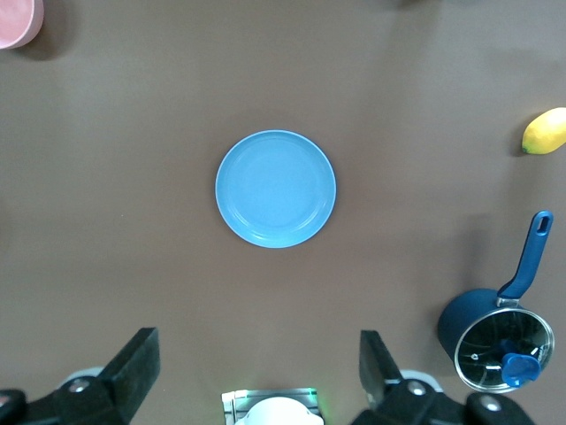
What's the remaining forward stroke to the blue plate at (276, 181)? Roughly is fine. 43 centimetres
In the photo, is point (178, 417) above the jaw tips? no
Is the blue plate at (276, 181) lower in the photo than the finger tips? no
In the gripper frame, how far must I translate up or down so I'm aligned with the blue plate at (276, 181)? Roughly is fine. up by 6 centimetres
